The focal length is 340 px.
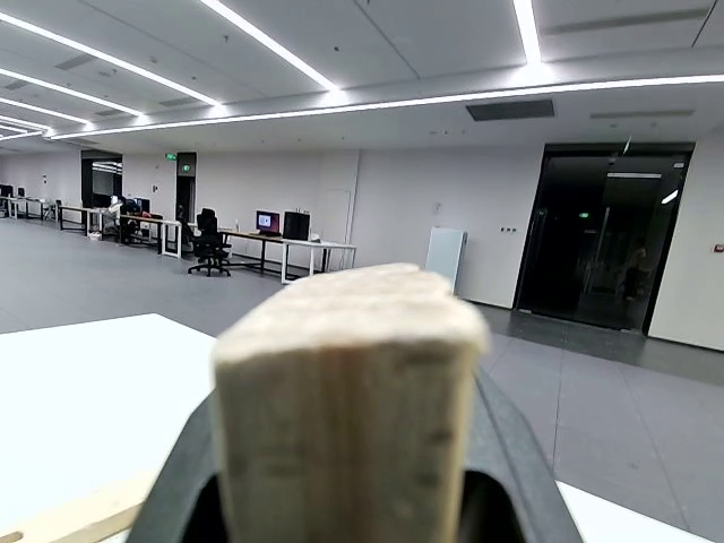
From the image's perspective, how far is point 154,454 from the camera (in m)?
0.347

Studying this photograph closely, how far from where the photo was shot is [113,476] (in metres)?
0.312

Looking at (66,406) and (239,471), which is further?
(66,406)

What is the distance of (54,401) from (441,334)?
21.10 inches

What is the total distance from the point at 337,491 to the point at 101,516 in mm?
324

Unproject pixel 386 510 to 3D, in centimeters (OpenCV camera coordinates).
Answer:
(0.4, 3.5, 5.5)

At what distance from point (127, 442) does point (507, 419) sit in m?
0.419

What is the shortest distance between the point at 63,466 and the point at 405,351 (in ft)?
1.363

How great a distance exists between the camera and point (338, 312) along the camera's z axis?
0.200ft

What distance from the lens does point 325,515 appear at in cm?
5.5

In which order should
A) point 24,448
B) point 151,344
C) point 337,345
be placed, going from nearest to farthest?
point 337,345, point 24,448, point 151,344

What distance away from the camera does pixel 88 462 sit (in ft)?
1.062

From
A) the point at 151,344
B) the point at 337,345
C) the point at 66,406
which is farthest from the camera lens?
the point at 151,344

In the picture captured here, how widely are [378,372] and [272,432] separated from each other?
2.0cm

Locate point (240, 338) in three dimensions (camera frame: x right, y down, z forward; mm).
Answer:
(-20, 8, 56)

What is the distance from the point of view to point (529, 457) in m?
0.062

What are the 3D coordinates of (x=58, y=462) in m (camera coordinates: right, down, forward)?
(-0.283, 0.159, 0.317)

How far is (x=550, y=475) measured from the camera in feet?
0.200

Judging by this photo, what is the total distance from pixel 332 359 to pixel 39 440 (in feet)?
1.488

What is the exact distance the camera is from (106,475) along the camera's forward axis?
31.2cm

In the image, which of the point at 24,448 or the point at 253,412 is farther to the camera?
the point at 24,448

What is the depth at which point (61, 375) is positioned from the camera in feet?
1.539
